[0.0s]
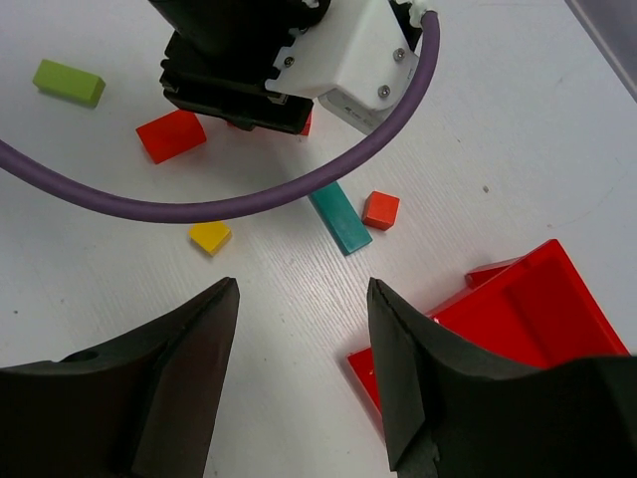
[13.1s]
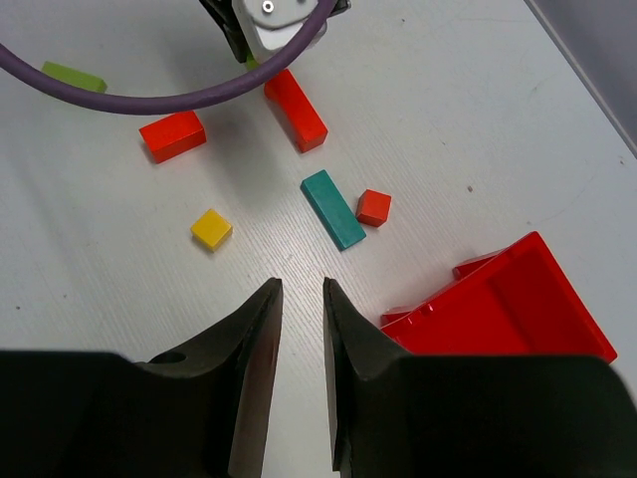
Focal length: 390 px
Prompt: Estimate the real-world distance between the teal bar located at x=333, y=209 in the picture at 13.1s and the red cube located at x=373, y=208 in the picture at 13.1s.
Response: 3.6 centimetres

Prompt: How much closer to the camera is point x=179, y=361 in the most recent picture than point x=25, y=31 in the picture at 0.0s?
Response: 27.6 centimetres

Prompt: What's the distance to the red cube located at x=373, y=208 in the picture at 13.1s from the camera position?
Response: 35.5 centimetres

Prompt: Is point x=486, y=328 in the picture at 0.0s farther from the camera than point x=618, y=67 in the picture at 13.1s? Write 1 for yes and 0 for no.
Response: 0

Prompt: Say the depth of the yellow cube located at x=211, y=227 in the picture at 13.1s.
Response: 32.6 centimetres

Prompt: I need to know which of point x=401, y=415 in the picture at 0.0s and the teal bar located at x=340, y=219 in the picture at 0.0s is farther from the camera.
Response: The teal bar located at x=340, y=219 in the picture at 0.0s

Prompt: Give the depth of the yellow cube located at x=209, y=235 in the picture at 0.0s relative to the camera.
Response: 31.3 centimetres

